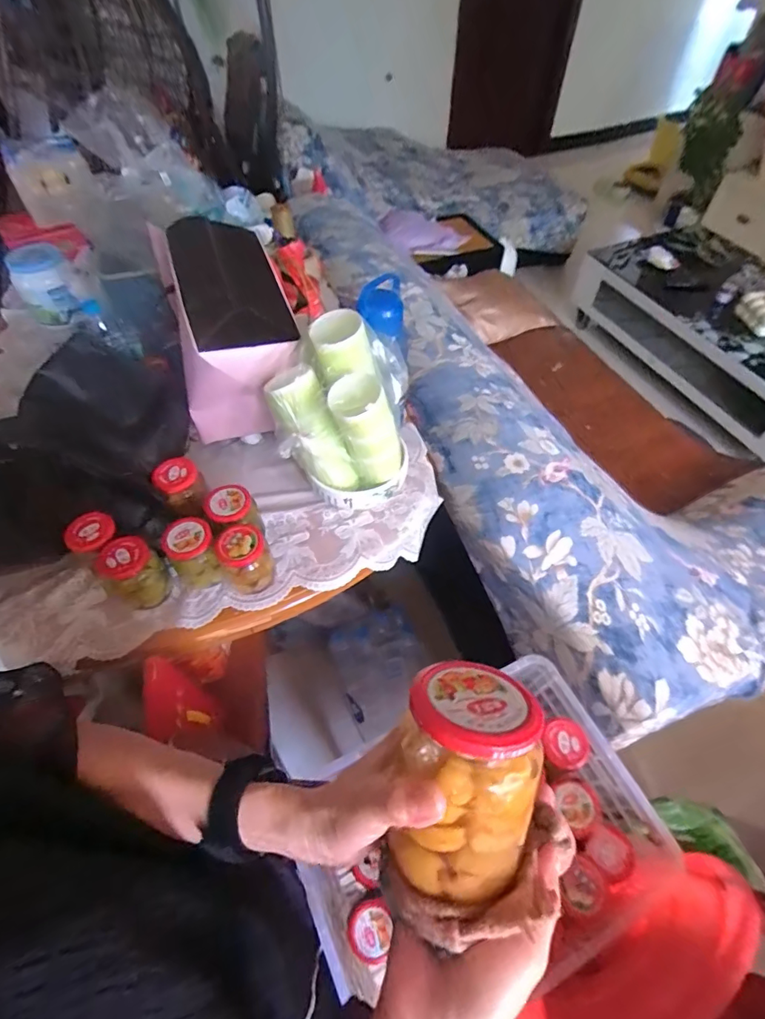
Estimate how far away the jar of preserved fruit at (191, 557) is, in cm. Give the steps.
Edges: (183, 518), (200, 588)
Physical size ≈ 11.7 cm
Apparent size = √((200 − 183)² + (588 − 518)²) = 72 px
Focal length ≈ 470 px
Depth = focal length × physical size ÷ apparent size = 470 × 11.7 ÷ 72 = 76.4 cm
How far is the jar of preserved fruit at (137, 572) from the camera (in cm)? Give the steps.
Edges: (106, 544), (163, 603)
Physical size ≈ 12.9 cm
Apparent size = √((163 − 106)² + (603 − 544)²) = 82 px
Depth = focal length × physical size ÷ apparent size = 470 × 12.9 ÷ 82 = 73.9 cm
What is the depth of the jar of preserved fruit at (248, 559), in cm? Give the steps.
Edges: (233, 525), (258, 592)
Physical size ≈ 11.5 cm
Apparent size = √((258 − 233)² + (592 − 525)²) = 72 px
Depth = focal length × physical size ÷ apparent size = 470 × 11.5 ÷ 72 = 75.1 cm
